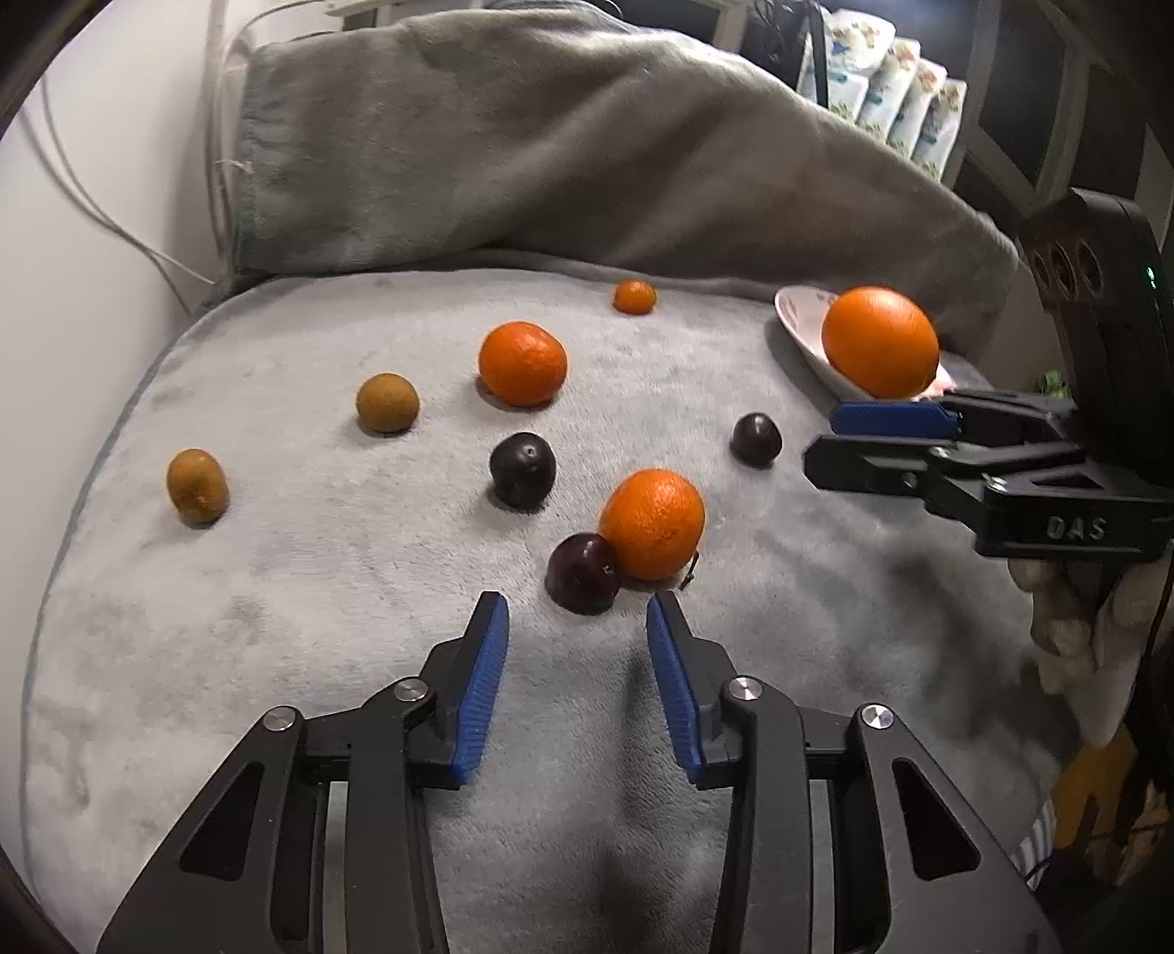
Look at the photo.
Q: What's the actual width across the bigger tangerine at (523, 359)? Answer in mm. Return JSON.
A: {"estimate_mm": 40}
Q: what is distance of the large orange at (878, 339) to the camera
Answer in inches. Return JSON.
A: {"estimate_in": 8}
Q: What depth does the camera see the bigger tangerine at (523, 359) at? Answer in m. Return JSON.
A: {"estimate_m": 0.19}
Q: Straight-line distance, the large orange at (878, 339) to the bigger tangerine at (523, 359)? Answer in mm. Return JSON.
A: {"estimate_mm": 184}
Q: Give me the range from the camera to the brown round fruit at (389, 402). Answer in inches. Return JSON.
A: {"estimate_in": 7}
